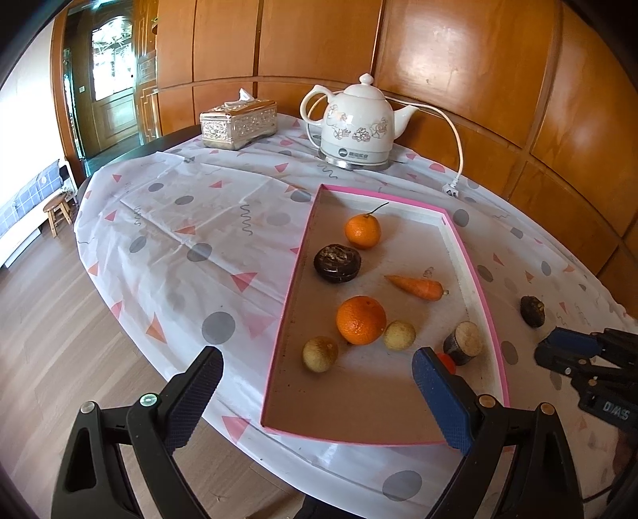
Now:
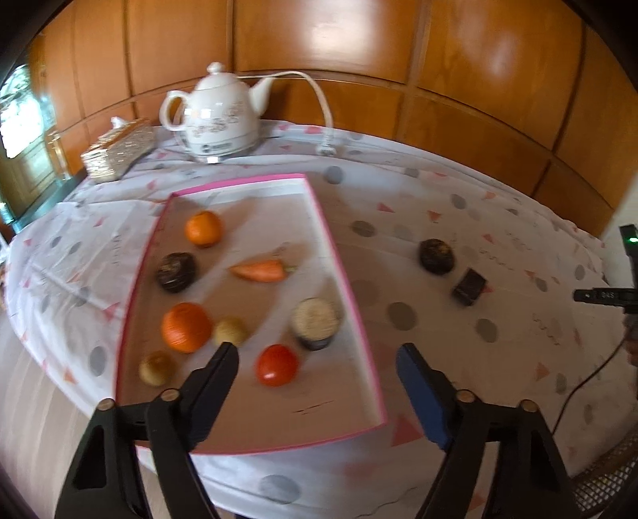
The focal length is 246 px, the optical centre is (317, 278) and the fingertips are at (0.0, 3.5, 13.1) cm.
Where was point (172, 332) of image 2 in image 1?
[354, 322]
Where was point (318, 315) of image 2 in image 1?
[471, 336]
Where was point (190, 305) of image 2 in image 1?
[374, 301]
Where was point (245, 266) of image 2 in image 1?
[404, 278]
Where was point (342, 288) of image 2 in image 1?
[484, 321]
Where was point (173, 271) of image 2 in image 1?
[341, 262]
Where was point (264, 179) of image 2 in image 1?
[411, 203]
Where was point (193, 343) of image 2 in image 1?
[370, 338]
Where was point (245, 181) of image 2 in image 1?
[391, 198]
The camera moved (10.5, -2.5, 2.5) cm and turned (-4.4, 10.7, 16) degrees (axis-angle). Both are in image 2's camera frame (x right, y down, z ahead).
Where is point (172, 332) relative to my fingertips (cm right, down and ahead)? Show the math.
Same point in image 1: (354, 322)
Lens distortion: too large to triangulate
Depth by eye ≈ 15.3 cm
Right of the camera ≈ -10.5 cm
Down from the camera ≈ 3.9 cm
Offset = (right, down, depth) - fingertips = (-10.5, 3.9, 15.3) - (0.0, 3.5, 13.1) = (-10.5, 0.4, 2.2) cm
Would the fingertips close on that exact spot? no
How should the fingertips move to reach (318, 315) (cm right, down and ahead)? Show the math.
Same point in image 1: (471, 336)
Lens distortion: too large to triangulate
Depth by eye ≈ 17.8 cm
Right of the camera = (x - centre x) · depth / focal length = (318 - 317) · 17.8 / 246 = 0.1 cm
Down from the camera = (y - centre y) · depth / focal length = (315 - 278) · 17.8 / 246 = 2.7 cm
Offset = (right, down, depth) - fingertips = (0.1, 2.7, 17.8) - (0.0, 3.5, 13.1) = (0.1, -0.8, 4.7) cm
Would the fingertips close on that exact spot? no
